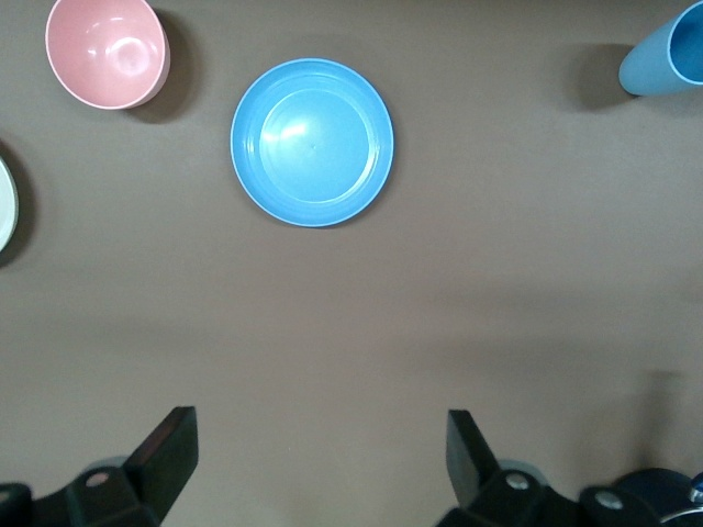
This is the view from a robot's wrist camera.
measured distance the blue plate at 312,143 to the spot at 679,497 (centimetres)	66
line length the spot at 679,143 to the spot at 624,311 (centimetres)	22
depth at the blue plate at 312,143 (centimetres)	53
